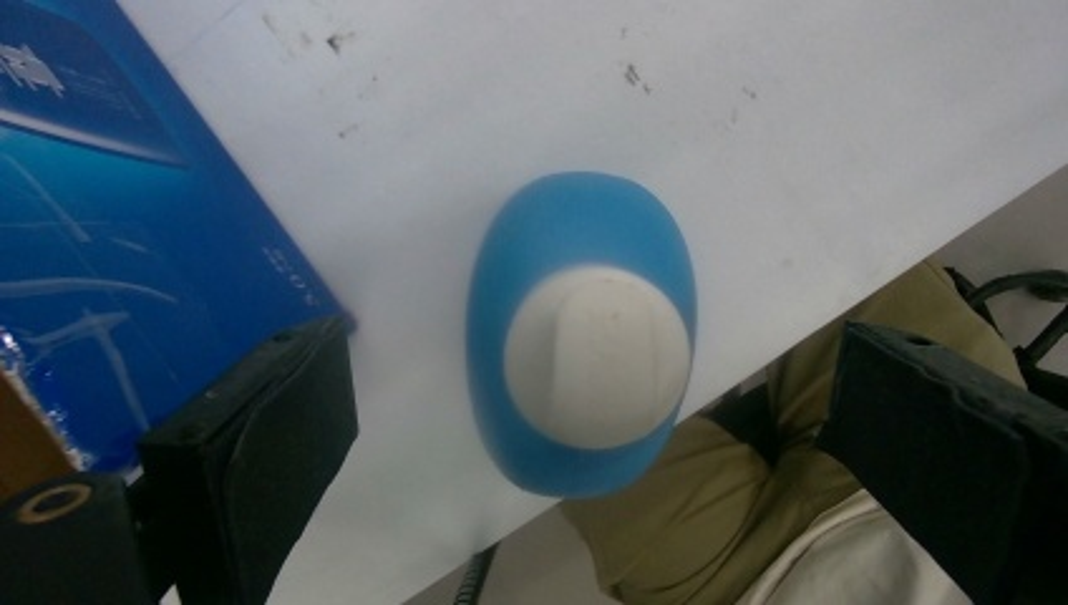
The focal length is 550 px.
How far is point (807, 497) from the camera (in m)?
0.41
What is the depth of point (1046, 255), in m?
0.84
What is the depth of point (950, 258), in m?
0.85
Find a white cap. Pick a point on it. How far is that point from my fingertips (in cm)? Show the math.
Where the fingertips would meet: at (584, 334), depth: about 11.2 cm
White cap: at (598, 359), depth: about 9.0 cm
Forward = object depth - fingertip depth = 9.0 - 11.2 = -2.2 cm
Right of the fingertips: about 0.0 cm
Down from the fingertips: about 0.3 cm
Distance = sqrt(forward^2 + right^2 + down^2) = sqrt((-2.2)^2 + 0.0^2 + 0.3^2) = 2.2 cm
